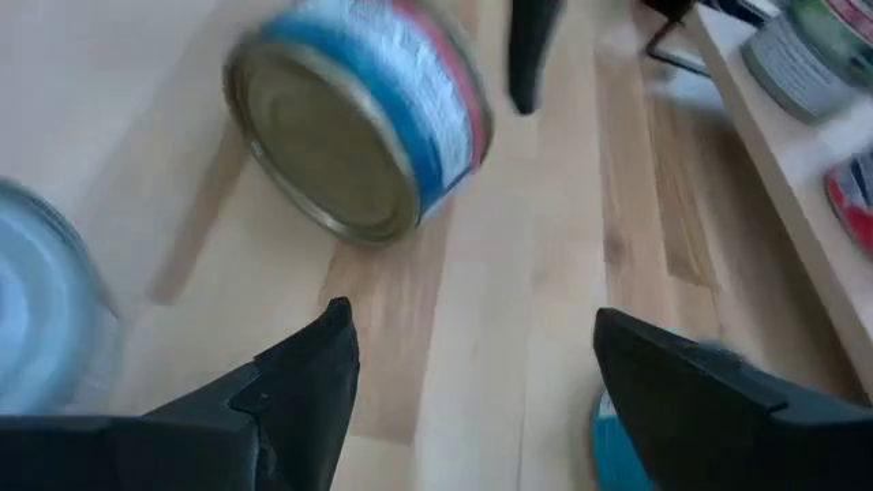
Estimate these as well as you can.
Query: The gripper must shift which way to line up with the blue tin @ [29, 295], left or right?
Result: Easy: left.
